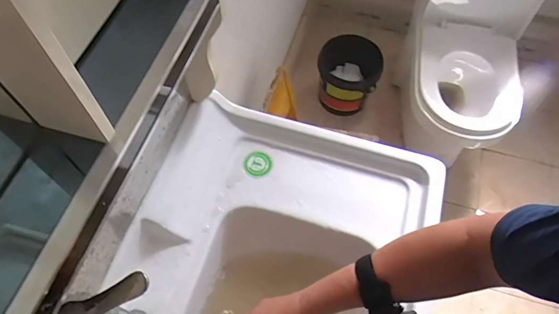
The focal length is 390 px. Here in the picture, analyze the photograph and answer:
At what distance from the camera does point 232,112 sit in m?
0.716

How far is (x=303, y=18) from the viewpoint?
1.700 metres

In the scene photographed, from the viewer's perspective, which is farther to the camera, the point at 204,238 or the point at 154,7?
the point at 204,238

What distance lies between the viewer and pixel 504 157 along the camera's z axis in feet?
5.097

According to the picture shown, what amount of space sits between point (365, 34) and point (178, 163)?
1857 millimetres

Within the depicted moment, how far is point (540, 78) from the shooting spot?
1.923 meters

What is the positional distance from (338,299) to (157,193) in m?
0.316

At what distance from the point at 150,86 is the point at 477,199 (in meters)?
1.476

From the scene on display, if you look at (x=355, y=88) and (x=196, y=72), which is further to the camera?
(x=355, y=88)

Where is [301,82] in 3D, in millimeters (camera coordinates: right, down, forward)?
(106, -354, 1864)

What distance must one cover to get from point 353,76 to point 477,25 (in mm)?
556

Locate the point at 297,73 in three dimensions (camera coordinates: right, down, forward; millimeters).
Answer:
(87, -391, 1846)

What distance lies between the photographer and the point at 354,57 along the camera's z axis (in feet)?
5.592

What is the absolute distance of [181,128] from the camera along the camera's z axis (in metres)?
0.667

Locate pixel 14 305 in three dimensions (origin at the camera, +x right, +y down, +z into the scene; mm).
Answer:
(-193, 108, 287)

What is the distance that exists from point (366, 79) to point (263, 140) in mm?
1051

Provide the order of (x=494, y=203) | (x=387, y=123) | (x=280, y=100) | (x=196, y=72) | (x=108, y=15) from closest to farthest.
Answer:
(x=108, y=15) < (x=196, y=72) < (x=280, y=100) < (x=494, y=203) < (x=387, y=123)

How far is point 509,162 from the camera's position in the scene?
5.130 feet

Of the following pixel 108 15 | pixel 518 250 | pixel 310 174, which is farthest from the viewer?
pixel 310 174

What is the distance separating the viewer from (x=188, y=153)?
663 millimetres

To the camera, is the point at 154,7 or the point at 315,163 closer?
the point at 154,7

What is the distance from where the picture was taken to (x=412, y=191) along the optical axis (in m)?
0.677

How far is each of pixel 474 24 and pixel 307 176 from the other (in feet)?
3.500
